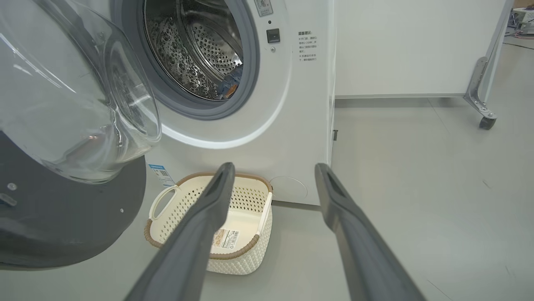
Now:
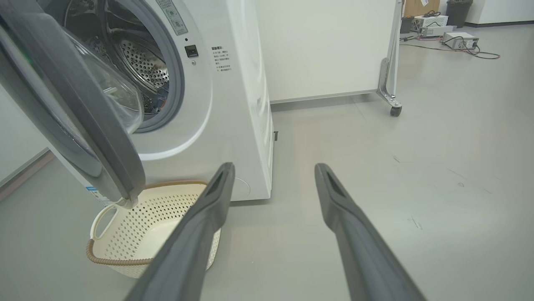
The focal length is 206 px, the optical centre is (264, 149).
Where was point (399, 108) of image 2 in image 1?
[493, 120]
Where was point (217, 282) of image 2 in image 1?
[263, 285]
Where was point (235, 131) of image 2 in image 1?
[306, 129]
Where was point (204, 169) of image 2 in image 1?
[263, 164]
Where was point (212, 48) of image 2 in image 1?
[299, 33]
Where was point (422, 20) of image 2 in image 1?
[523, 13]
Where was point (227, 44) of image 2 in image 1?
[318, 29]
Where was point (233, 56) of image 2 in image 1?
[322, 44]
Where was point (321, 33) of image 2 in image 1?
[406, 22]
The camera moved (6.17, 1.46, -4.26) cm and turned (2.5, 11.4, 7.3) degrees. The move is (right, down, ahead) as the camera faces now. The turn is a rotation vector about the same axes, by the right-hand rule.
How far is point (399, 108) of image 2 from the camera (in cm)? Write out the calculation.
Match in image 1: (493, 120)
Lens distortion: too large to triangulate
Depth by eye: about 91.0 cm
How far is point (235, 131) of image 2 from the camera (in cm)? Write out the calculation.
Match in image 1: (306, 129)
Lens distortion: small
Corrected for the turn = (306, 129) rotated by (-2.5, -11.4, -7.3) degrees = (262, 136)
Shift in x = 262 - 235 = 27 px
Pixels from centre = 262 - 264 = -2 px
Depth = (focal length * move right - pixels from centre * move ahead) / shift = (206 * 6.17 - (-2) * (-4.26)) / 27 = (1271.02 - 8.52) / 27 = 1262.5 / 27 = 46.8 cm
